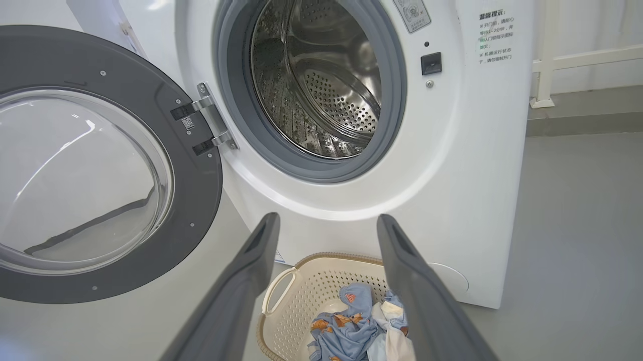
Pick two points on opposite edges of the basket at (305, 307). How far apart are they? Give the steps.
Physical size ~ 24.6 cm
Edge pixels: (259, 345), (368, 257)
Size in pixels = sqrt((368 - 259)**2 + (345 - 257)**2) = 140 px
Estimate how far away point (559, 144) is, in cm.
82.4
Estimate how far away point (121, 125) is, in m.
0.388
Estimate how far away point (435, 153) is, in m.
0.331
